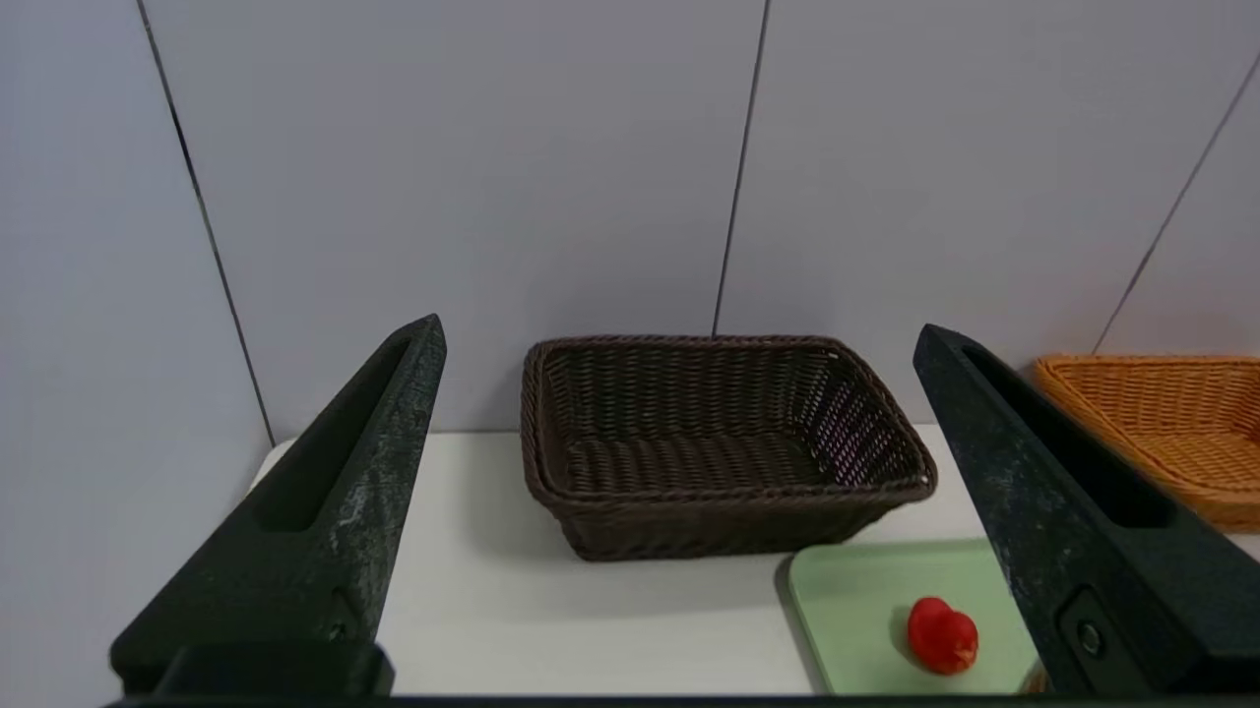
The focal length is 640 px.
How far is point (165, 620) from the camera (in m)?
0.062
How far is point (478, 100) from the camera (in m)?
0.445
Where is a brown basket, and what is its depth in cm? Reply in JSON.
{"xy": [720, 445], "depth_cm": 58.8}
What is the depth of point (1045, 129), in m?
0.503
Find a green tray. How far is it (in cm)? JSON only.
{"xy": [854, 583], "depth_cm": 48.1}
